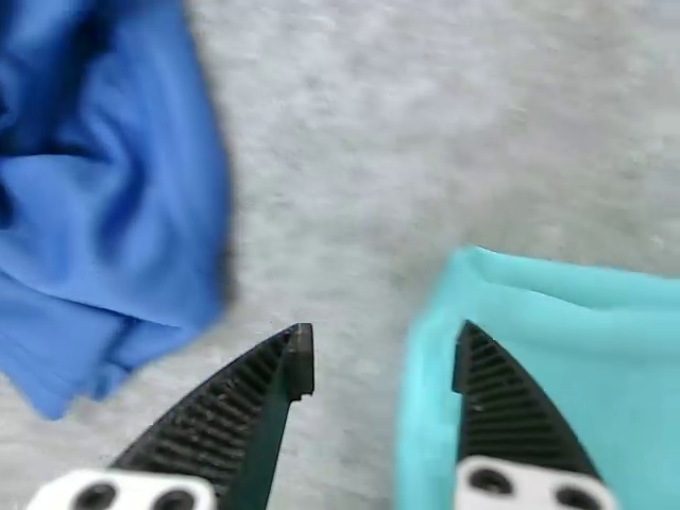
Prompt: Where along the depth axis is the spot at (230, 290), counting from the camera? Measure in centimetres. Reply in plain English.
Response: Approximately 16.9 cm.

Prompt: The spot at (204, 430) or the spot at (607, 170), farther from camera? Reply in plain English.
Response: The spot at (607, 170) is the more distant one.

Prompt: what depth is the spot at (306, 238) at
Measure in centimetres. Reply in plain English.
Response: 16.8 cm, roughly.

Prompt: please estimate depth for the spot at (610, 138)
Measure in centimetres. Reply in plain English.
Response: I'd estimate 16.9 cm.

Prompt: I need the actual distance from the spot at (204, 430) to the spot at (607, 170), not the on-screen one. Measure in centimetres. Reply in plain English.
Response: My estimate is 15.7 cm.

